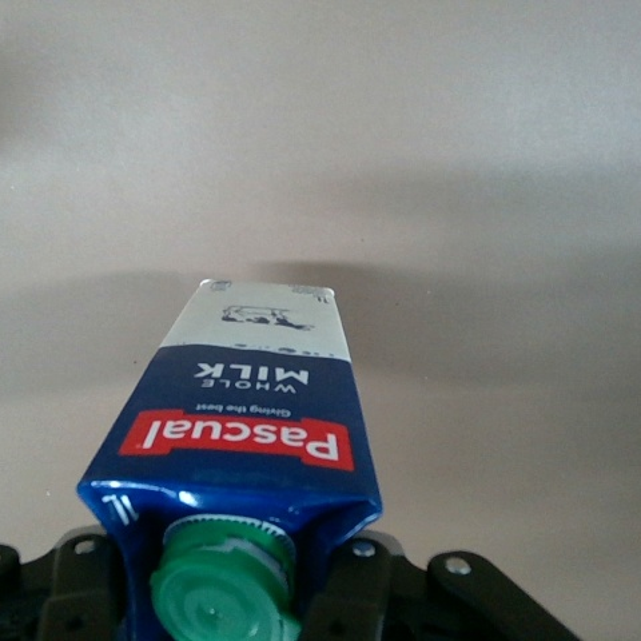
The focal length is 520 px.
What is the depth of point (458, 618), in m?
0.099
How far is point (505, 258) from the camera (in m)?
0.399
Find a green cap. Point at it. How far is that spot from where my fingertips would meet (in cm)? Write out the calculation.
Where the fingertips would meet: at (238, 521), depth ≈ 16.4 cm
Green cap: at (223, 577), depth ≈ 11.1 cm
Ahead = object depth - fingertip depth = 11.1 - 16.4 = -5.3 cm
Right of the fingertips ≈ 0.0 cm
Down from the fingertips ≈ -0.8 cm
Total distance = sqrt(ahead^2 + right^2 + down^2) = sqrt((-5.3)^2 + 0.0^2 + (-0.8)^2) = 5.4 cm
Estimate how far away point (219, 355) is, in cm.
19.2
